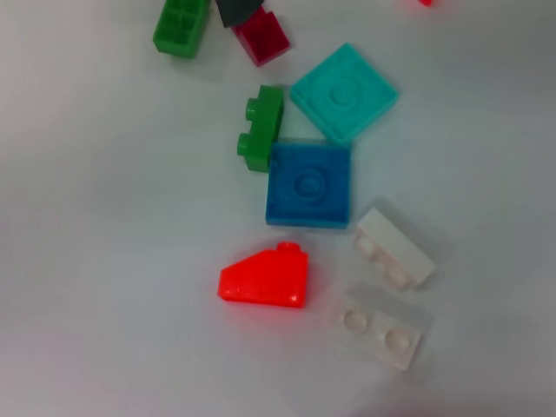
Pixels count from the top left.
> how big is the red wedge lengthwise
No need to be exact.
approx. 3 centimeters
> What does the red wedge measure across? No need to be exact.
approx. 2 centimeters
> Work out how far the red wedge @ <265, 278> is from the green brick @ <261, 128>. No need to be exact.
approx. 6 centimeters
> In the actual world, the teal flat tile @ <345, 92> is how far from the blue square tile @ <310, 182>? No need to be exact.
approx. 4 centimeters
